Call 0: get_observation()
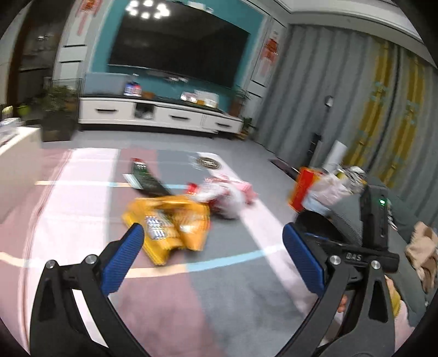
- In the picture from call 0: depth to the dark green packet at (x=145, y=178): 31.7 cm
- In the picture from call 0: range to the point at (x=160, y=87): 177.6 cm
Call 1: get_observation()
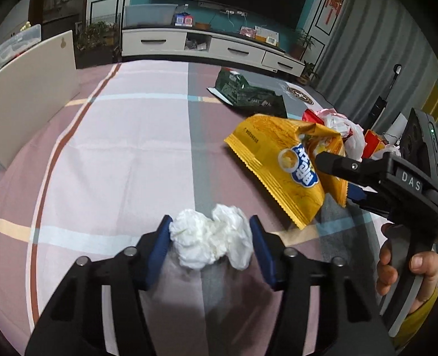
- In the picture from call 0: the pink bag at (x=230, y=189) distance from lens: 32.5 cm
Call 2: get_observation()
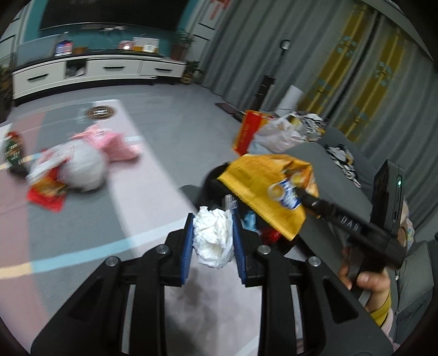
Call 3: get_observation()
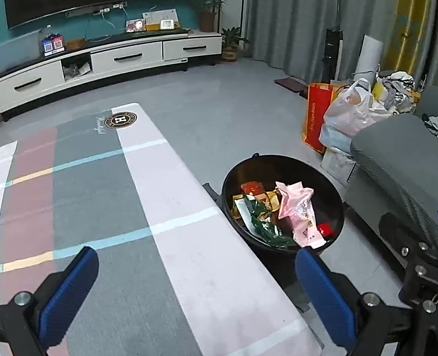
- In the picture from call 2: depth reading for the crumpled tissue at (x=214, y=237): 10.1 cm
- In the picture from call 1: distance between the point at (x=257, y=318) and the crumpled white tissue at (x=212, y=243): 7.7 cm
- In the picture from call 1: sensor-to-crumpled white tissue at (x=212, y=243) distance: 10.0 cm
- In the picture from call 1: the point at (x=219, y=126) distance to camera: 21.1 cm
